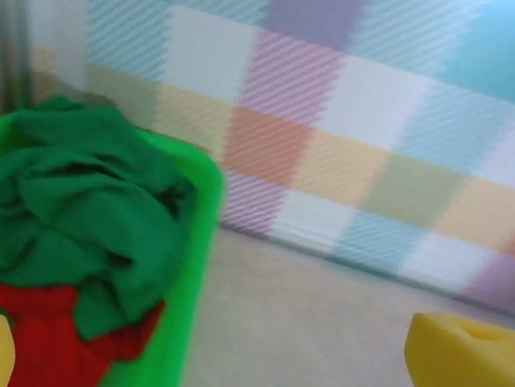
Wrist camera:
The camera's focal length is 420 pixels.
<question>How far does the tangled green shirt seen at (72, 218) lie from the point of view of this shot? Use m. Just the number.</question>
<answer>0.356</answer>
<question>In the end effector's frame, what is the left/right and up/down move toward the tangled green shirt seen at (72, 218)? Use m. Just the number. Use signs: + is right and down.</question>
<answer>[-0.112, 0.116]</answer>
